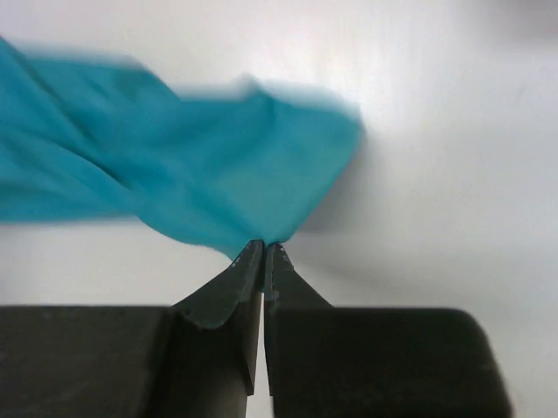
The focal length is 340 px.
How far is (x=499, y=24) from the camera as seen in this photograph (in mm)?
242

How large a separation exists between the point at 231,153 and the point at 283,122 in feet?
0.163

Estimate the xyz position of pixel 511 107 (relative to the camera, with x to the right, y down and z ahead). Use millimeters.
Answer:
(168, -73, 246)

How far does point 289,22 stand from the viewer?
10.69 inches

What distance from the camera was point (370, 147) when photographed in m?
0.269

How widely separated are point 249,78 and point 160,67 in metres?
0.081

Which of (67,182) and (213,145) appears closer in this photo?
(213,145)

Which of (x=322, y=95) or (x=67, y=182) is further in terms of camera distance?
(x=67, y=182)

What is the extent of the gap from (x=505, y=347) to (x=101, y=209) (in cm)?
36.1

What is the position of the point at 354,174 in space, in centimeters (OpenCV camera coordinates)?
(6.0, -2.7, 27.4)

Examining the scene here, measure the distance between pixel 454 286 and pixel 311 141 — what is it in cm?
16.1

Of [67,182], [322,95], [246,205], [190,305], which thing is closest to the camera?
[190,305]

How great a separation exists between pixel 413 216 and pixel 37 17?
1.248 feet

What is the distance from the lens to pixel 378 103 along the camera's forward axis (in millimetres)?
264

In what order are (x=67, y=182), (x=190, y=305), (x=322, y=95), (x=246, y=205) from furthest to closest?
(x=67, y=182)
(x=322, y=95)
(x=246, y=205)
(x=190, y=305)

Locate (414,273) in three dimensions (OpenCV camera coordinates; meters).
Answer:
(0.108, 0.052, 0.273)

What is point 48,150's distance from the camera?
317 millimetres

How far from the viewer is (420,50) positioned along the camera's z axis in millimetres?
254

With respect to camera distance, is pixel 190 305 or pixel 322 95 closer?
pixel 190 305

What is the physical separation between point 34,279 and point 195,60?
0.921ft

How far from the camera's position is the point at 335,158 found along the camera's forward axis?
25.8 centimetres

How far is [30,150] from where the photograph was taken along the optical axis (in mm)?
327

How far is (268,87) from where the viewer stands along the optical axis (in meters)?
0.281
